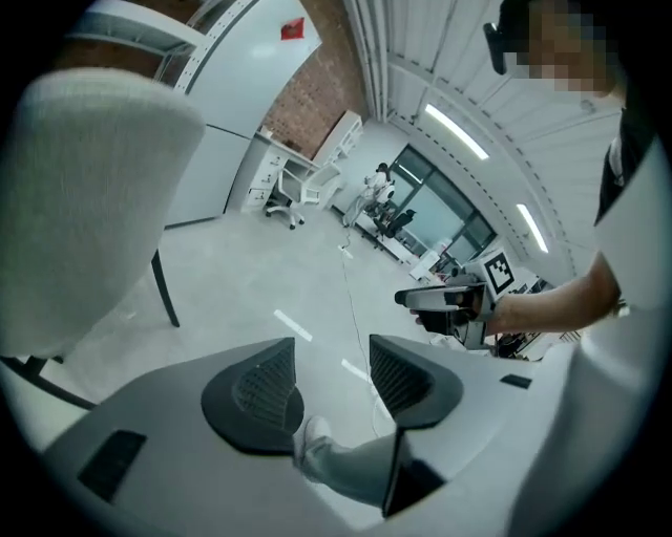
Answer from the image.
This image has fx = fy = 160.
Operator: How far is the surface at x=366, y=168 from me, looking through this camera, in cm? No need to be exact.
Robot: 337 cm
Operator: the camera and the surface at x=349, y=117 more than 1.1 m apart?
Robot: yep
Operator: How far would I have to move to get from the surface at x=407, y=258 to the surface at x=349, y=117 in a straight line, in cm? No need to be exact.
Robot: 329 cm
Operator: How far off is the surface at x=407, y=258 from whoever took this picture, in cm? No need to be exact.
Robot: 378 cm
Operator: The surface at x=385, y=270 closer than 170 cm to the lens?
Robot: nope
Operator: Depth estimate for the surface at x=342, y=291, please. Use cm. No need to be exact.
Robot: 138 cm
